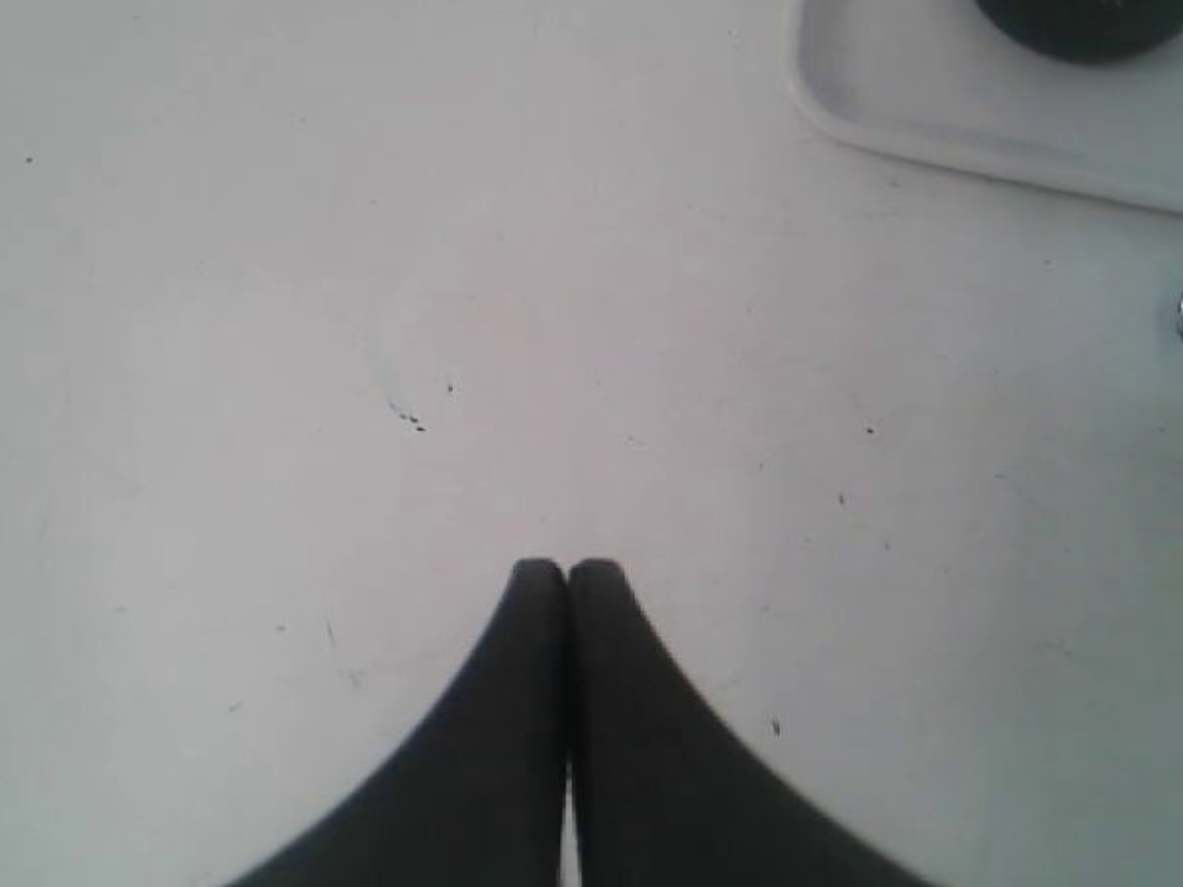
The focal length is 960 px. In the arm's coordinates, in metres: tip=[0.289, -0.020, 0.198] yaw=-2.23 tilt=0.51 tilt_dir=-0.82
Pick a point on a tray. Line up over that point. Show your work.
Tray: at (909, 94)
Where the gripper would land: (507, 556)
Offset right in the picture ≈ 0.140 m
Offset up in the picture ≈ 0.159 m
Picture right, in the arm's axes = (cos(yaw), sin(yaw)) = (cos(-2.23), sin(-2.23)) = (-0.612, -0.790)
Picture up, in the arm's axes = (-sin(yaw), cos(yaw)) = (0.790, -0.612)
Move = offset right × picture right + offset up × picture up = 0.140 × (-0.612, -0.790) + 0.159 × (0.790, -0.612) = (0.040, -0.208) m
Goal = tip + move = (0.289, -0.020) + (0.040, -0.208) = (0.329, -0.228) m
Distance to move = √(0.040² + (-0.208)²) = 0.212 m
Already lined up (within 0.02 m)? 0.212 ≥ 0.02, so no
